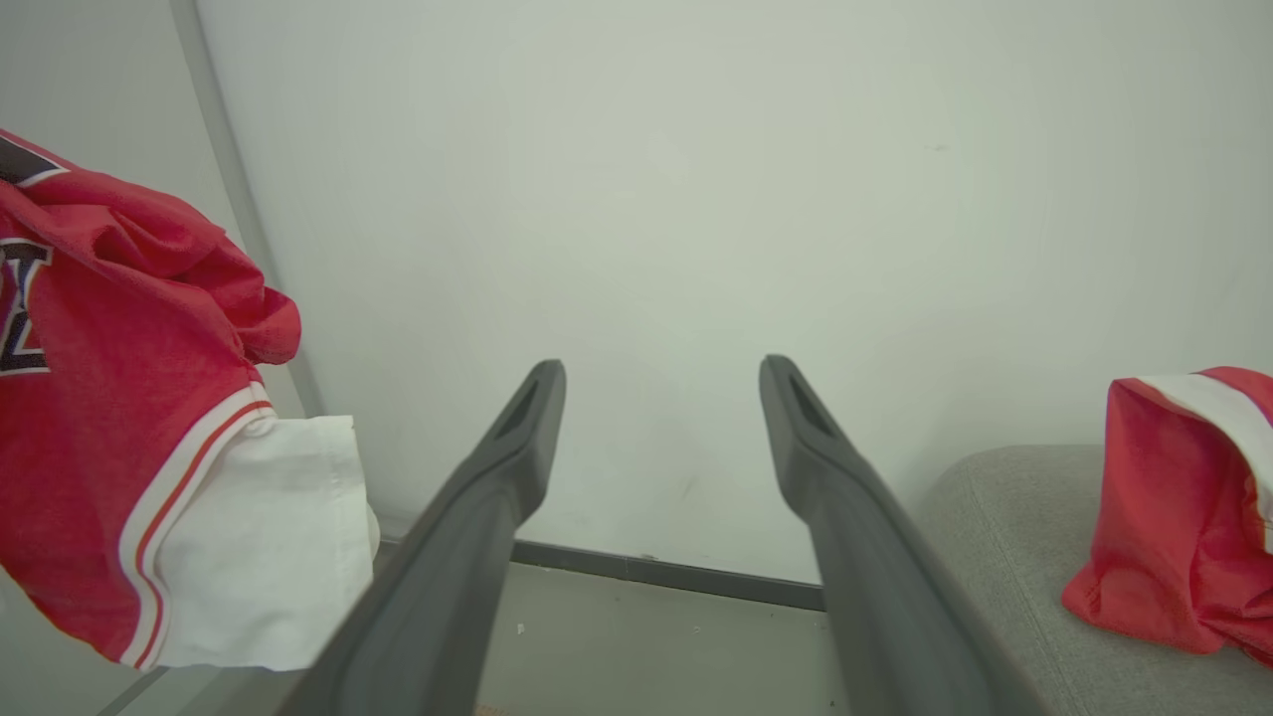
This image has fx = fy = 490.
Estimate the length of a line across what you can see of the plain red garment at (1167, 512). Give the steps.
Actual size ≈ 14.7 cm
Opposite edges: (1167, 377), (1167, 643)
Size in the image = 643 - 377 = 266 px
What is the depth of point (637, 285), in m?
0.56
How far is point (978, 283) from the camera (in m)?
0.46
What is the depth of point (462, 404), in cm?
70.3
